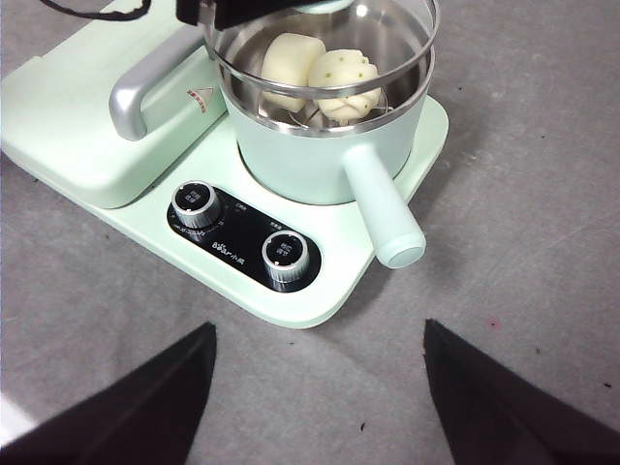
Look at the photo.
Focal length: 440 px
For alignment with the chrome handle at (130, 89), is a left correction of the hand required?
yes
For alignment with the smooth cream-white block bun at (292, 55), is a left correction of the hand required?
yes
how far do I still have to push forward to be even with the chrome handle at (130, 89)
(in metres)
around 0.235 metres
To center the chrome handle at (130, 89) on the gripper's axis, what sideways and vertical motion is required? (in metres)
left: 0.138 metres / up: 0.052 metres
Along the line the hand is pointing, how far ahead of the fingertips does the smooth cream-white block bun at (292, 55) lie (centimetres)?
around 25.6 centimetres
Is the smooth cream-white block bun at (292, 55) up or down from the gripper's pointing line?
up
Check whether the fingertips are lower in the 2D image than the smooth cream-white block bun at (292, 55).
yes
